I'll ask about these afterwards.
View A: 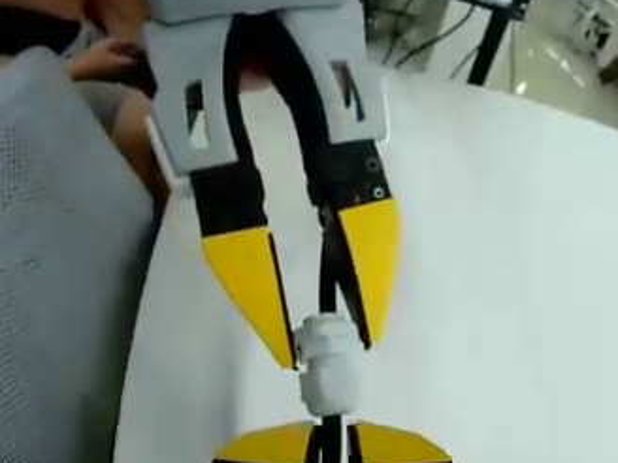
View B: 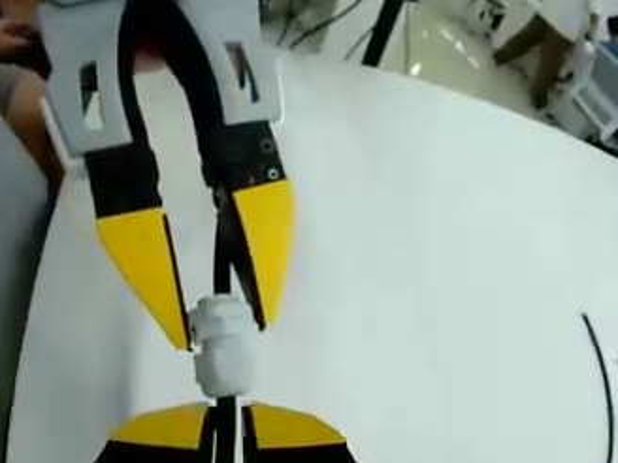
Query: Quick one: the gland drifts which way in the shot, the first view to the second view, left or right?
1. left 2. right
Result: 1.
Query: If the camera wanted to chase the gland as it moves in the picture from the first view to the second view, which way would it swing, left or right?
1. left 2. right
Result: 1.
